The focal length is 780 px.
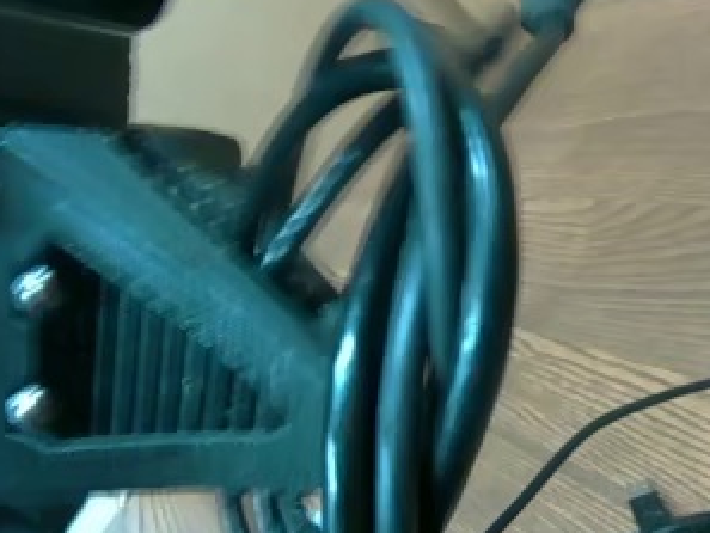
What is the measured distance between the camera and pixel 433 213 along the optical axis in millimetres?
84

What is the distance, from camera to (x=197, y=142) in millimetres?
159

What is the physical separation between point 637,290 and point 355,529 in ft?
1.53

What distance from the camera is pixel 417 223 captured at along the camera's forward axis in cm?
8.7

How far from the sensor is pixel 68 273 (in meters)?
0.13

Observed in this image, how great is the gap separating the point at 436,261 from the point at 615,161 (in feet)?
1.90

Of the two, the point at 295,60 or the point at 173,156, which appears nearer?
the point at 173,156

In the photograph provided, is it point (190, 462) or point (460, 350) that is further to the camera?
point (190, 462)

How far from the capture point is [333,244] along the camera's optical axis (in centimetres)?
95.7

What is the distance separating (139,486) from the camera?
128 mm

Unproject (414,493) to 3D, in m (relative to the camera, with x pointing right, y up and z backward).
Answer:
(0.006, -0.023, -0.079)

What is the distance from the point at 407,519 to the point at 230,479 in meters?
0.05

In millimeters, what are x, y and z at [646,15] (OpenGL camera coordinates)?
(278, 239, -727)

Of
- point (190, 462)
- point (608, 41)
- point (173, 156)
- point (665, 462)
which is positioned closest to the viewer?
point (190, 462)

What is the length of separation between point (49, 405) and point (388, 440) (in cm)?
7.8

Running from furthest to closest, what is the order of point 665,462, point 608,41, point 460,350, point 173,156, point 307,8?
point 307,8, point 608,41, point 665,462, point 173,156, point 460,350

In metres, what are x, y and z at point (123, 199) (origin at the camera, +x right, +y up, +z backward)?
(-0.037, 0.011, -0.126)

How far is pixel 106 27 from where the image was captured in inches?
5.86

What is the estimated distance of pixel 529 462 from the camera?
0.48 meters

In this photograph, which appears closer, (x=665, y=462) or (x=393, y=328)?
(x=393, y=328)

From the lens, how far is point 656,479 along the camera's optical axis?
406 millimetres

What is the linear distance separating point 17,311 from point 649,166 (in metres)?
0.54

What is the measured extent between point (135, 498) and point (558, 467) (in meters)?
0.62
